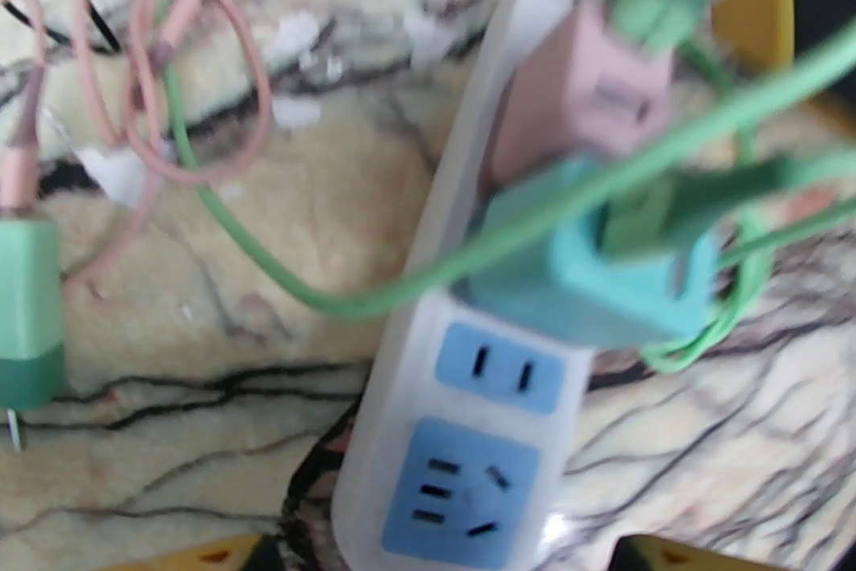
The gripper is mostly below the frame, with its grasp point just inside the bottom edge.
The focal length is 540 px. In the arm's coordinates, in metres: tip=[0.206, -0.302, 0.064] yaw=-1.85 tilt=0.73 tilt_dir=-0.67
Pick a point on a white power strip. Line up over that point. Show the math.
White power strip: pixel (462, 427)
Where the gripper would land: (387, 521)
Error right in the picture ~ 0.018 m
Error up in the picture ~ 0.022 m
Picture right, in the arm's axes = (cos(yaw), sin(yaw)) = (cos(-1.85), sin(-1.85)) = (-0.276, -0.961)
Picture up, in the arm's axes = (-sin(yaw), cos(yaw)) = (0.961, -0.276)
Move = error right * picture right + error up * picture up = 0.018 * (-0.276, -0.961) + 0.022 * (0.961, -0.276) = (0.016, -0.023) m
New position = tip + move = (0.206, -0.302) + (0.016, -0.023) = (0.222, -0.325) m
Distance to move = sqrt(0.016**2 + (-0.023)**2) = 0.028 m
Lined up already (within 0.02 m)? 0.028 >= 0.02, so no
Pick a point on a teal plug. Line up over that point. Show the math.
Teal plug: pixel (614, 283)
Where the gripper would land: (387, 521)
Error right in the picture ~ 0.027 m
Error up in the picture ~ 0.046 m
Picture right, in the arm's axes = (cos(yaw), sin(yaw)) = (cos(-1.85), sin(-1.85)) = (-0.276, -0.961)
Picture up, in the arm's axes = (-sin(yaw), cos(yaw)) = (0.961, -0.276)
Move = error right * picture right + error up * picture up = 0.027 * (-0.276, -0.961) + 0.046 * (0.961, -0.276) = (0.037, -0.039) m
New position = tip + move = (0.206, -0.302) + (0.037, -0.039) = (0.243, -0.341) m
Distance to move = sqrt(0.037**2 + (-0.039)**2) = 0.054 m
Lined up already (within 0.02 m)? 0.054 >= 0.02, so no
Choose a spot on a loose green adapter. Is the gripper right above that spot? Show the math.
Loose green adapter: pixel (18, 307)
Where the gripper would land: (387, 521)
Error right in the picture ~ -0.089 m
Error up in the picture ~ 0.043 m
Picture right, in the arm's axes = (cos(yaw), sin(yaw)) = (cos(-1.85), sin(-1.85)) = (-0.276, -0.961)
Picture up, in the arm's axes = (-sin(yaw), cos(yaw)) = (0.961, -0.276)
Move = error right * picture right + error up * picture up = -0.089 * (-0.276, -0.961) + 0.043 * (0.961, -0.276) = (0.066, 0.074) m
New position = tip + move = (0.206, -0.302) + (0.066, 0.074) = (0.272, -0.228) m
Distance to move = sqrt(0.066**2 + 0.074**2) = 0.099 m
Lined up (within 0.02 m)? 0.099 >= 0.02, so no
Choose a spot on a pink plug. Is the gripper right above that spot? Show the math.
Pink plug: pixel (598, 98)
Where the gripper would land: (387, 521)
Error right in the picture ~ 0.027 m
Error up in the picture ~ 0.083 m
Picture right, in the arm's axes = (cos(yaw), sin(yaw)) = (cos(-1.85), sin(-1.85)) = (-0.276, -0.961)
Picture up, in the arm's axes = (-sin(yaw), cos(yaw)) = (0.961, -0.276)
Move = error right * picture right + error up * picture up = 0.027 * (-0.276, -0.961) + 0.083 * (0.961, -0.276) = (0.072, -0.049) m
New position = tip + move = (0.206, -0.302) + (0.072, -0.049) = (0.278, -0.351) m
Distance to move = sqrt(0.072**2 + (-0.049)**2) = 0.087 m
Lined up (within 0.02 m)? 0.087 >= 0.02, so no
